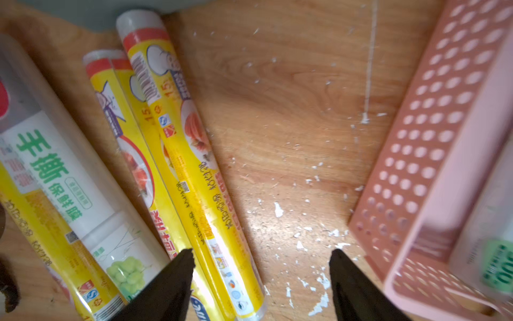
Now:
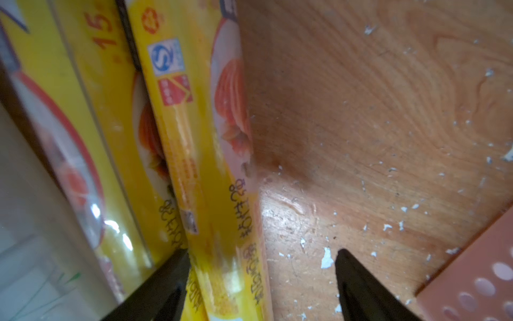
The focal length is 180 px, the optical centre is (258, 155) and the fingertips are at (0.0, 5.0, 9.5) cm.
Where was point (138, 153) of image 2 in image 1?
[165, 160]
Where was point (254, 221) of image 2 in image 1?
[216, 182]
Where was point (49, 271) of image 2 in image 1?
[127, 227]
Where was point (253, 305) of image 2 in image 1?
[225, 229]
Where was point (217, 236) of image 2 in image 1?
[198, 191]
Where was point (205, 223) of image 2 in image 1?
[191, 185]
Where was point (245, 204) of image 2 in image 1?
[208, 173]
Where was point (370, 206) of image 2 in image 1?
[293, 170]
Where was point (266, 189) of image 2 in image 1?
[229, 173]
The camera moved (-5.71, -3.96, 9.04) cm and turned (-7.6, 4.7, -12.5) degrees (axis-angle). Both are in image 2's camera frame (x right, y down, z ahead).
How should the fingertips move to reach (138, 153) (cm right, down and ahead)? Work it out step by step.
Match in image 1: (165, 160)
Lens distortion: small
Corrected for the turn = (165, 160) rotated by (7.6, -4.7, 12.5) degrees = (148, 113)
Parallax in y = 113 - 153 = -40 px
Pixels from centre = 113 - 155 = -42 px
Depth = (focal length · move down - pixels from centre · move ahead) / parallax = (180 · (-3.96) - (-42) · 9.04) / (-40) = (-712.8 - (-379.68)) / (-40) = -333.12 / (-40) = 8.3 cm
Right of the camera = (x - centre x) · depth / focal length = (138 - 258) · 8.3 / 180 = -5.5 cm
Down from the camera = (y - centre y) · depth / focal length = (153 - 155) · 8.3 / 180 = -0.1 cm
Offset = (right, down, depth) - fingertips = (-5.5, -0.1, 8.3) - (0.0, 5.0, 9.5) = (-5.5, -5.1, -1.2) cm
Would the fingertips close on that exact spot? no
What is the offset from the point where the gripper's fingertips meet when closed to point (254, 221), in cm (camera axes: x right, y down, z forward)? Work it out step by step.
Match in image 1: (216, 182)
Lens distortion: small
Corrected for the turn = (216, 182) rotated by (7.6, -4.7, 12.5) degrees = (198, 147)
Parallax in y = 147 - 221 = -74 px
Pixels from centre = 147 - 155 = -8 px
Depth = (focal length · move down - pixels from centre · move ahead) / parallax = (180 · (-3.96) - (-8) · 9.04) / (-74) = (-712.8 - (-72.32)) / (-74) = -640.48 / (-74) = 8.7 cm
Right of the camera ≈ -0.2 cm
Down from the camera ≈ 3.0 cm
Offset = (right, down, depth) - fingertips = (-0.2, 3.0, 8.7) - (0.0, 5.0, 9.5) = (-0.2, -2.0, -0.8) cm
Would the fingertips close on that exact spot? no
